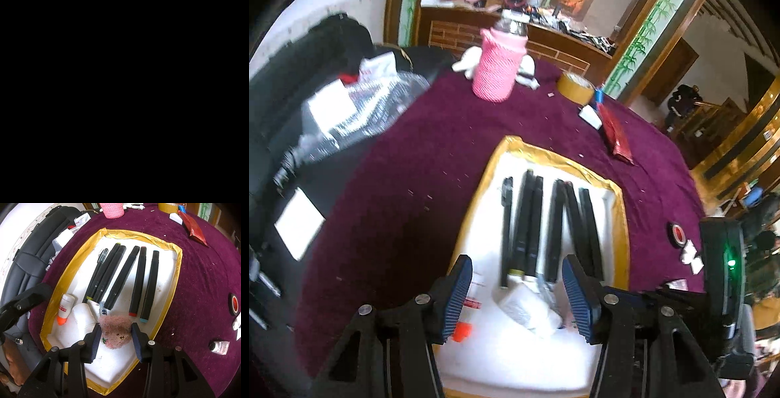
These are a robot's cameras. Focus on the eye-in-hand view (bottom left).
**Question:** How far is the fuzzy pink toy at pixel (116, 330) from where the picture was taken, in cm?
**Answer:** 11.5 centimeters

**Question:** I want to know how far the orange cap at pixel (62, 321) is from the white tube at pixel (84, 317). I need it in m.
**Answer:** 0.075 meters

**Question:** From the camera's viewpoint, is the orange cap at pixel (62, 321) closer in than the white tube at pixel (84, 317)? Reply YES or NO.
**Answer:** NO

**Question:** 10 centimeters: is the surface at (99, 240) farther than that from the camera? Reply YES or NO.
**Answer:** YES

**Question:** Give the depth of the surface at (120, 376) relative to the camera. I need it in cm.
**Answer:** 12.7 centimeters

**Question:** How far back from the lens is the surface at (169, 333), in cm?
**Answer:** 13.2 centimeters

